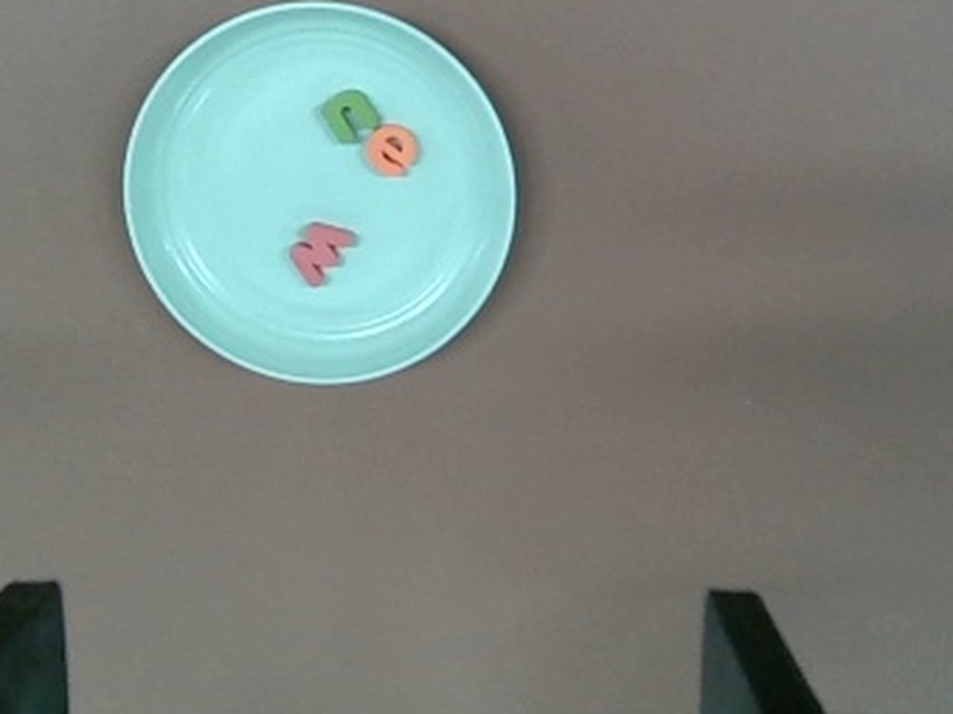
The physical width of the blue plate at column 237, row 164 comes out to 19.7 cm.
